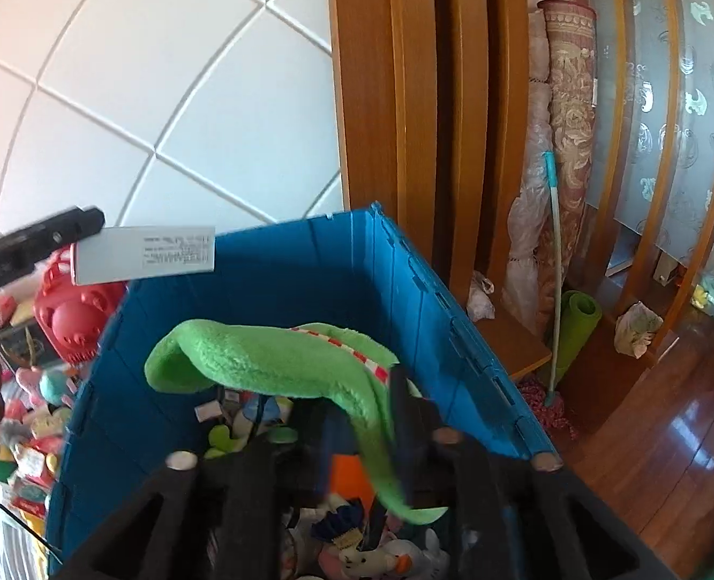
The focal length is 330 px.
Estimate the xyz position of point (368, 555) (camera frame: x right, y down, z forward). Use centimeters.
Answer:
(1.1, 27.5, 26.1)

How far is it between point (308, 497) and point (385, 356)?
0.075 m

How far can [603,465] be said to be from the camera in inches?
39.73

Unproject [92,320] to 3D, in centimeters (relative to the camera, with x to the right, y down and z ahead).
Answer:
(-62.5, 7.2, 59.5)

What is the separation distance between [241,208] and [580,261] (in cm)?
124.4

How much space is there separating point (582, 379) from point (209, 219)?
4.993ft

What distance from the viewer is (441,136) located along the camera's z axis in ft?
2.339

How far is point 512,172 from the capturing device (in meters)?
0.789

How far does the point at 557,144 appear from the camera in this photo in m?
0.791

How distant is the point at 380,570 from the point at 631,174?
132.3 centimetres

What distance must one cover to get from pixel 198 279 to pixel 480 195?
0.695 meters

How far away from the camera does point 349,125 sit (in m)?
0.639

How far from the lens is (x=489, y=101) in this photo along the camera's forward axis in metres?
0.694

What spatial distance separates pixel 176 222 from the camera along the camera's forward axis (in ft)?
2.389

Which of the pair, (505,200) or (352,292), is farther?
(505,200)

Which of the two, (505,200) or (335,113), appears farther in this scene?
(505,200)

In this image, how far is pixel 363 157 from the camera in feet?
2.263

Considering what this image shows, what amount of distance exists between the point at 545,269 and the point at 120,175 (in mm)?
1318

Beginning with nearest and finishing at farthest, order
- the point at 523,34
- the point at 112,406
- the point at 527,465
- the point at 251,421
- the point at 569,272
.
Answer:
the point at 527,465 < the point at 112,406 < the point at 251,421 < the point at 523,34 < the point at 569,272

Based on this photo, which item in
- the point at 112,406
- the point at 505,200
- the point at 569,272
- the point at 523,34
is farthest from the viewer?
the point at 569,272

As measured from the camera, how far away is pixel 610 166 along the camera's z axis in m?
0.854

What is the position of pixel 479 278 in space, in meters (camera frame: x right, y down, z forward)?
(0.383, -0.035, 0.990)

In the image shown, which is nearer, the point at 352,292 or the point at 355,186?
the point at 352,292
